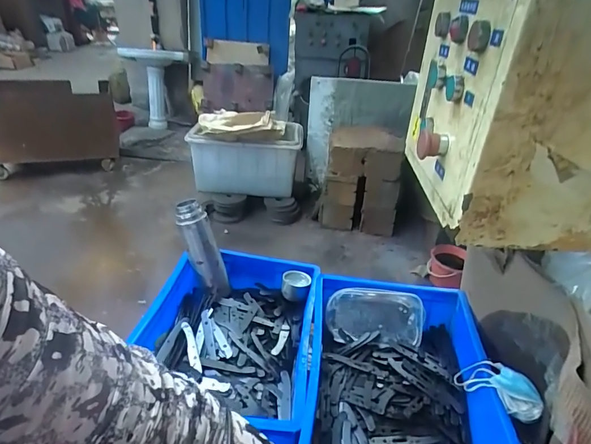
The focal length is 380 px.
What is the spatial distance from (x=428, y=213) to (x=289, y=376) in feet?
7.773

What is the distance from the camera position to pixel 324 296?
82.2 centimetres

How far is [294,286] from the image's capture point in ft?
2.661

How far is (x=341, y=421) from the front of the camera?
24.59 inches

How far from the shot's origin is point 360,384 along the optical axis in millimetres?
686

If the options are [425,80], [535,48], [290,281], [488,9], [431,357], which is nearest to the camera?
[535,48]

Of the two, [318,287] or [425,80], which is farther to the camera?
[318,287]

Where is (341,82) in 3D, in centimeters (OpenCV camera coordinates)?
(26.0, -79.3, 214.0)

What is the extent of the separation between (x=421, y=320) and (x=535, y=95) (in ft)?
1.687

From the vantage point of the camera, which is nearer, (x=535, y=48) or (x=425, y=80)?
(x=535, y=48)

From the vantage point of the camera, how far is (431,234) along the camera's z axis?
7.120 ft

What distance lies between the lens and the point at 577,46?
33.3cm

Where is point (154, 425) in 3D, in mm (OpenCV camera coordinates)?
(-84, 121, 223)

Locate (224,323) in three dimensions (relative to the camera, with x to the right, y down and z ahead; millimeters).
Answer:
(-139, 199, 735)

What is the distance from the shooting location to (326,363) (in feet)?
2.301

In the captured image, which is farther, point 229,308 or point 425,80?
point 229,308

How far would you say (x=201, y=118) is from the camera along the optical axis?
221.2 centimetres

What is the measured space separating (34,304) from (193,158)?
7.173 ft

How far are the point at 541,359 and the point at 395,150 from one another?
1644 mm

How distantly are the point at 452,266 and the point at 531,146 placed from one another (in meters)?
1.673

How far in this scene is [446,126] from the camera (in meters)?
0.492

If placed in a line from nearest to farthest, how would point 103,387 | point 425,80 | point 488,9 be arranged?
point 103,387, point 488,9, point 425,80

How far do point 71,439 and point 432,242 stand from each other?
2193 millimetres
